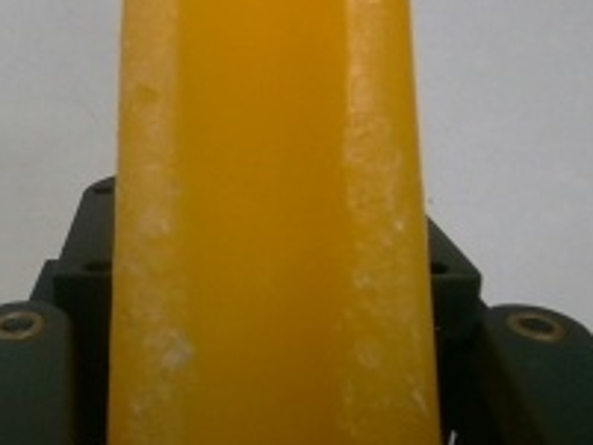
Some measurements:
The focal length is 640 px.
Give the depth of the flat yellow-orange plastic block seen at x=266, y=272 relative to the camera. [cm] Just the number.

7.2

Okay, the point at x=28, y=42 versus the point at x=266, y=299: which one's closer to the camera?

point at x=266, y=299

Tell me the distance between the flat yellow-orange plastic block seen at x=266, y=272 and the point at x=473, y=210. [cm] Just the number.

14.7

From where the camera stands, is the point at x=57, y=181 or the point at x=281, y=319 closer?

point at x=281, y=319

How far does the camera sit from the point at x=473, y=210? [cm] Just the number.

20.7

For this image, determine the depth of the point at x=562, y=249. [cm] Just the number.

21.3

